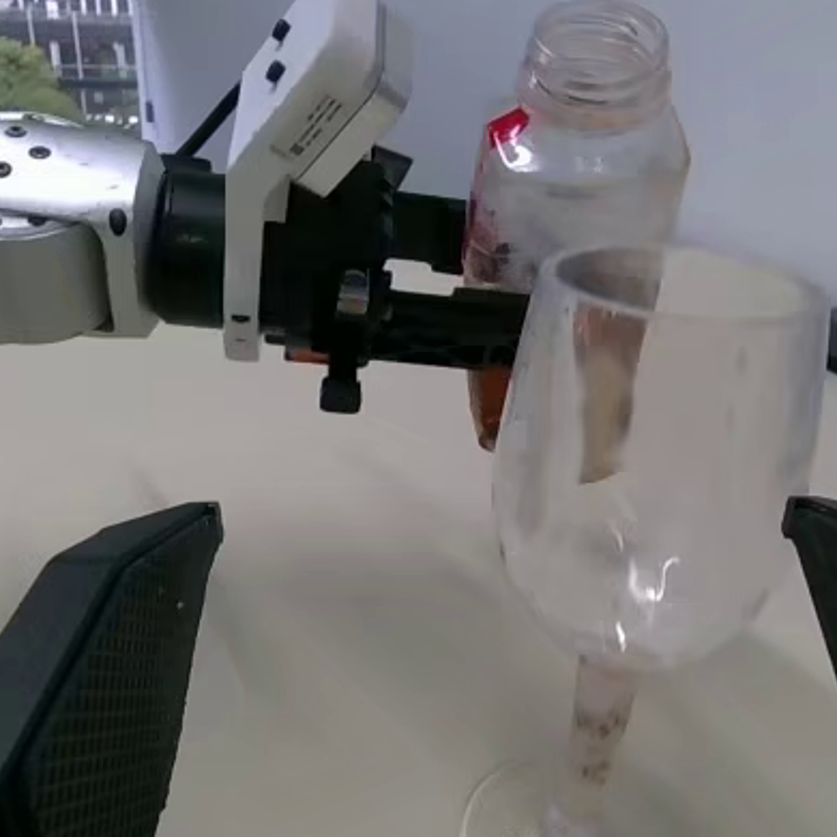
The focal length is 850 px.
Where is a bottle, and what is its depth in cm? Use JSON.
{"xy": [582, 168], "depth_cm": 24.6}
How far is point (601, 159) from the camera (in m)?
0.245
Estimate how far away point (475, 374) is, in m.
0.297
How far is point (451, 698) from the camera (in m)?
0.306
